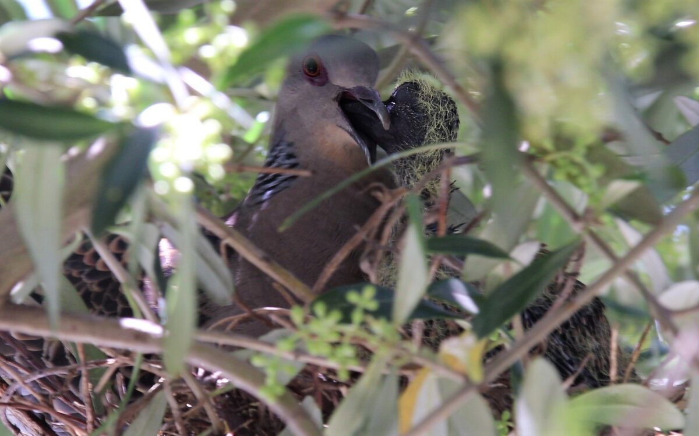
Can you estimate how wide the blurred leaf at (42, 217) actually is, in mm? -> 14 mm
